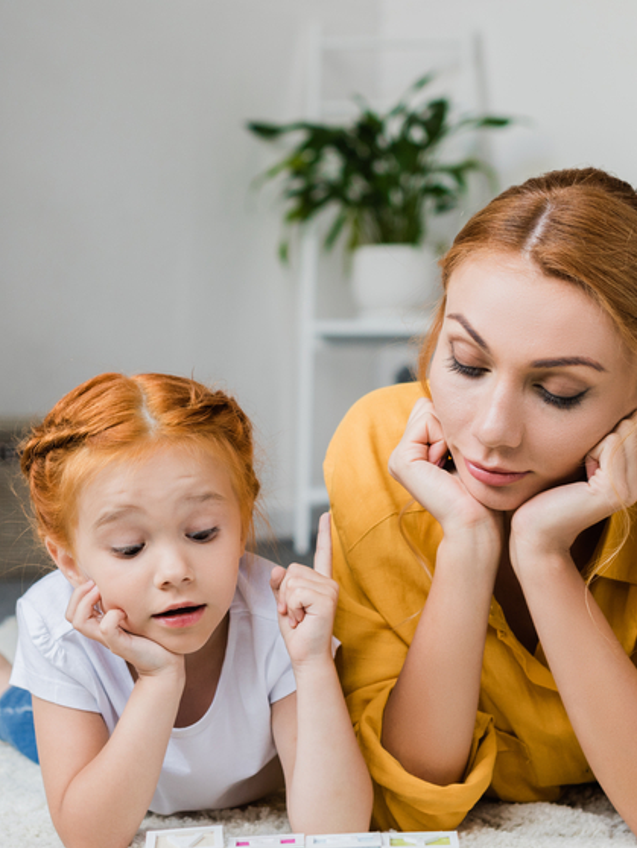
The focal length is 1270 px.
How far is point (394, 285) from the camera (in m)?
3.250
